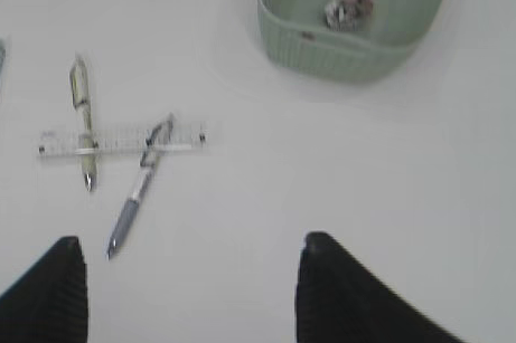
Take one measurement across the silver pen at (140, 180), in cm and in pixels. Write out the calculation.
Real span: about 13.8 cm
Endpoints: (107, 254), (168, 118)
Span in pixels = sqrt((168 - 107)^2 + (254 - 118)^2) = 149 px
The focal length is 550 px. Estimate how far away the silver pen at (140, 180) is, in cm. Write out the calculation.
Distance = focal length * real span / span in pixels = 550 * 13.8 / 149 = 50.9 cm
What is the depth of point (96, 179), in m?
0.510
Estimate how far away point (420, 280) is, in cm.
46.0
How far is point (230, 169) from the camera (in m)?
0.507
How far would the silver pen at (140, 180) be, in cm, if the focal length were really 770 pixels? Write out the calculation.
Distance = focal length * real span / span in pixels = 770 * 13.8 / 149 = 71.3 cm
